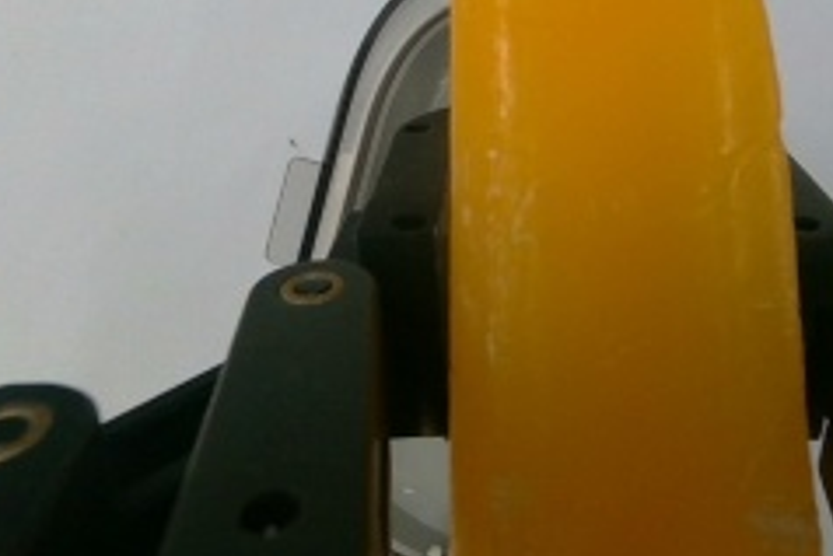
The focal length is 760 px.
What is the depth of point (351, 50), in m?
0.213
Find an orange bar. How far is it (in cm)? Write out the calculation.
Pixel: (635, 494)
Opposite edges: (453, 192), (789, 192)
Span in pixels = 789 - 453 = 336 px
Actual span: about 3.3 cm
Depth = focal length * actual span / span in pixels = 760 * 3.3 / 336 = 7.5 cm
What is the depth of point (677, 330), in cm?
7.2
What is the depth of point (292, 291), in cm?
7.8
